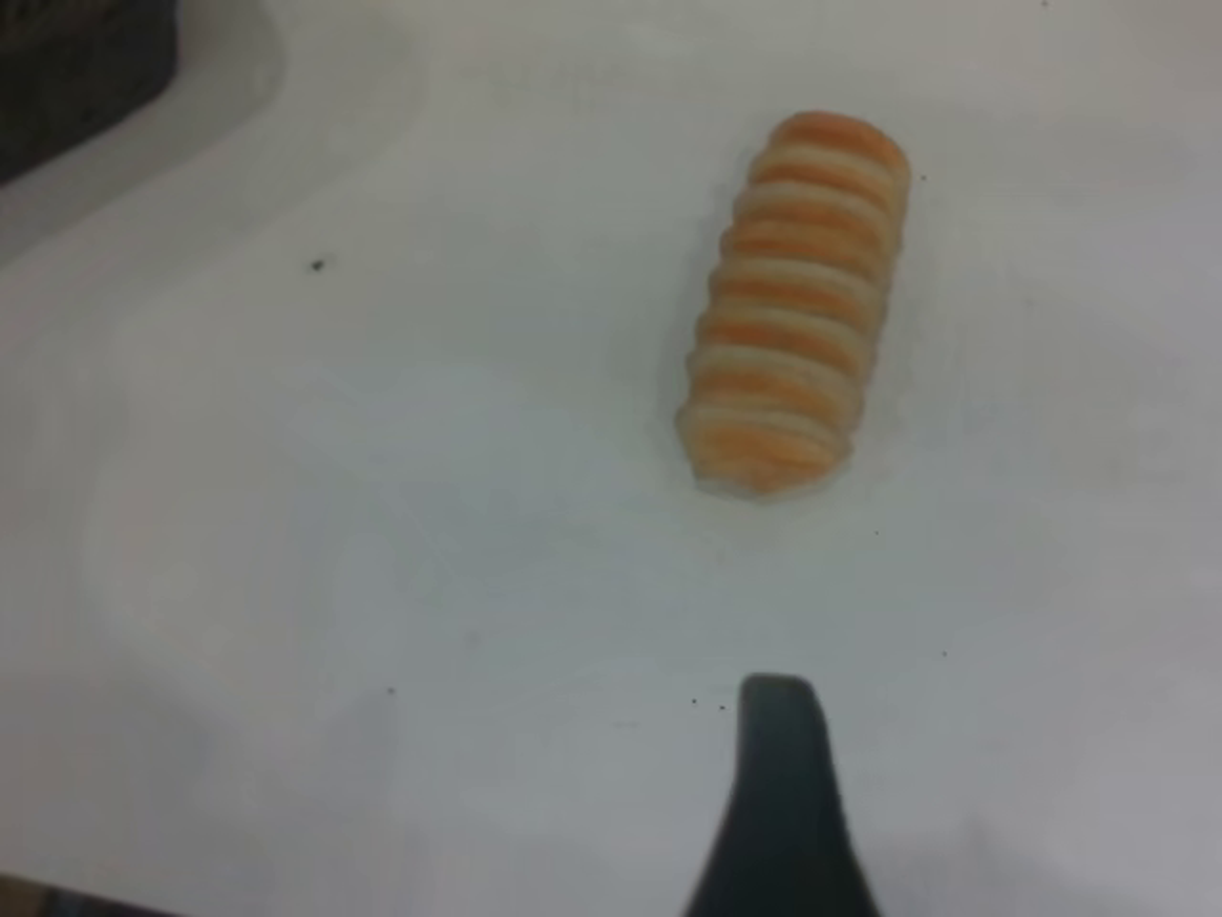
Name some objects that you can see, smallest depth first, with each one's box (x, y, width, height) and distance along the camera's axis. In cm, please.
orange ridged bread: [678, 113, 233, 382]; 39.4 cm
black plastic object: [0, 0, 178, 183]; 46.3 cm

